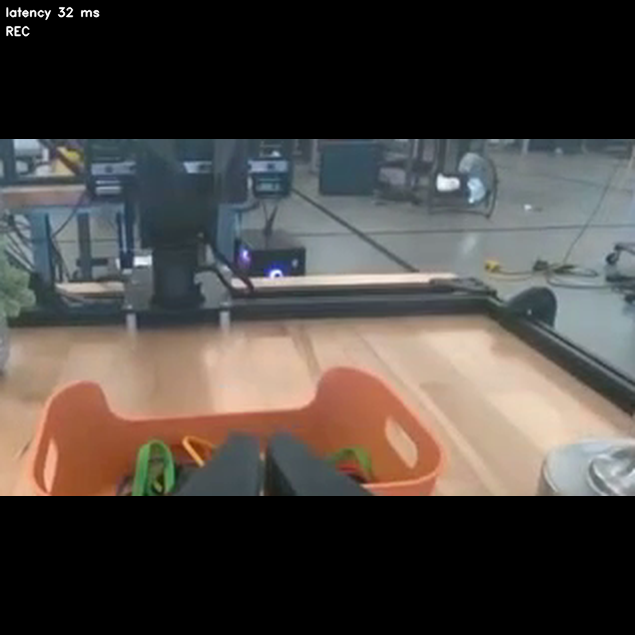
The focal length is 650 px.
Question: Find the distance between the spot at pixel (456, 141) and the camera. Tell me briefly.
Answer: About 4.56 m.

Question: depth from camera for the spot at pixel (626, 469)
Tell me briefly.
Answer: I'd estimate 0.41 m.

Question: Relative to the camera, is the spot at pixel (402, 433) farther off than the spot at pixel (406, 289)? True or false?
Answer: false

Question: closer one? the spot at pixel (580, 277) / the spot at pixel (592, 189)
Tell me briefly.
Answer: The spot at pixel (580, 277) is nearer the lens.

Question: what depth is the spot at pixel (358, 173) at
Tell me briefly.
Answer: Depth: 4.44 m.

